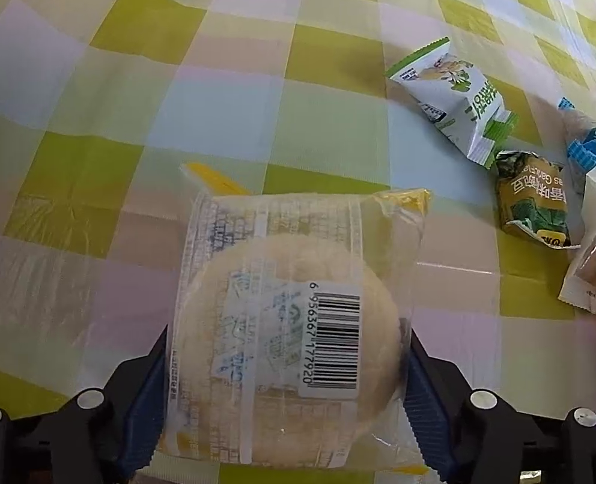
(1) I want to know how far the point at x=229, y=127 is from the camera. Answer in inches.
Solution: Approximately 6.5 inches
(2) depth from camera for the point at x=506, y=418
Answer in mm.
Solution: Approximately 67 millimetres
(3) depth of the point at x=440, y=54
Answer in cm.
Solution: Approximately 17.5 centimetres
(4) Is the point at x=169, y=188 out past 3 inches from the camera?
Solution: Yes
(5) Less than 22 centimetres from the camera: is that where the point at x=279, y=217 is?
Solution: Yes
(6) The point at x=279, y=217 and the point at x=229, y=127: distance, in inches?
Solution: Approximately 3.3 inches
